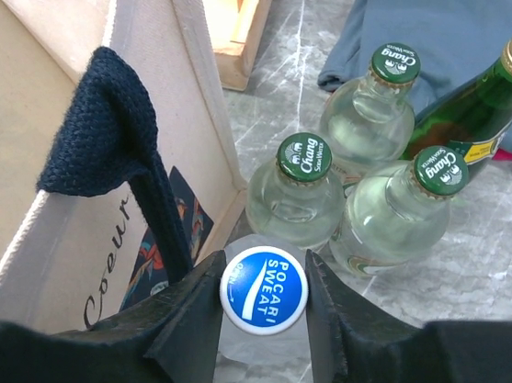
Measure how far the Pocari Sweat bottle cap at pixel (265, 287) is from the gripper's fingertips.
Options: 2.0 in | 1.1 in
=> 1.1 in
